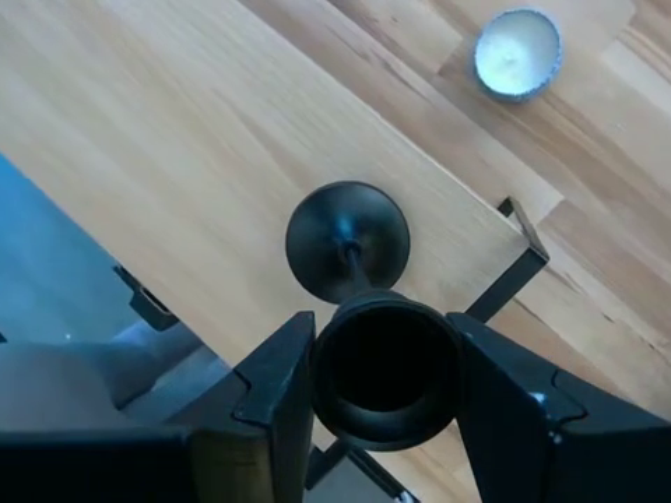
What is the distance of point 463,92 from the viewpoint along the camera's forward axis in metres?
0.37

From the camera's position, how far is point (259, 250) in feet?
0.97

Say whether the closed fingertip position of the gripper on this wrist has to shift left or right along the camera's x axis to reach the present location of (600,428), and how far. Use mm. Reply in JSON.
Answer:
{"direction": "right", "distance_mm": 21}

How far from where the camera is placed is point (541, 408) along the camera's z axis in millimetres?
62

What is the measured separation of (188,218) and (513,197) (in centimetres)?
26.0

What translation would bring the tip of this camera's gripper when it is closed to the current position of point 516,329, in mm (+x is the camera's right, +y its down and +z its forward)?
(150, 51, 293)

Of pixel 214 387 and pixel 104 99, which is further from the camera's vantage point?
pixel 104 99

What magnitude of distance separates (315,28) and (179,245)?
0.23 meters

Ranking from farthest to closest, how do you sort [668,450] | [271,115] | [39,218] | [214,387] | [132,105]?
[39,218] → [132,105] → [271,115] → [214,387] → [668,450]

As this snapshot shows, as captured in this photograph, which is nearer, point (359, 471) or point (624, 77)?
point (624, 77)

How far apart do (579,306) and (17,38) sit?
47.9cm

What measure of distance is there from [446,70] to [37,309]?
186.9 centimetres

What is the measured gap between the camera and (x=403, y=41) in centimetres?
37.6

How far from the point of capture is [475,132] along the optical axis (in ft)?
1.23

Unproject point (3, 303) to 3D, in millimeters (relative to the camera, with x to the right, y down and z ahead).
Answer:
(-1305, 206, 1785)

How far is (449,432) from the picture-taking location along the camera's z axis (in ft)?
1.41

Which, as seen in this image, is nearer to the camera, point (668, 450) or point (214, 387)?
point (668, 450)

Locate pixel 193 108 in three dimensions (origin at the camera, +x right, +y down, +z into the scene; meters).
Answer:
(-0.090, -0.091, 0.287)

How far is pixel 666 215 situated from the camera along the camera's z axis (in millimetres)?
342

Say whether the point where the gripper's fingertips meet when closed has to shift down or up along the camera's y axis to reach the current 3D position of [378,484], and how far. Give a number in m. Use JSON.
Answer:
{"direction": "down", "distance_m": 0.237}

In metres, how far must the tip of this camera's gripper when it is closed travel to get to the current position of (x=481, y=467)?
0.04

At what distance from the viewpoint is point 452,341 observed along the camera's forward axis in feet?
0.30

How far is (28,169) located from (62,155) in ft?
0.12

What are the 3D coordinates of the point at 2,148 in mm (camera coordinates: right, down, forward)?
(-258, -79, 350)

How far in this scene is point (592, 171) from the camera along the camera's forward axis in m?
0.35

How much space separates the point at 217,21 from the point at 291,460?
266mm

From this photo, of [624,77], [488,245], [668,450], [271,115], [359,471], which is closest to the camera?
[668,450]
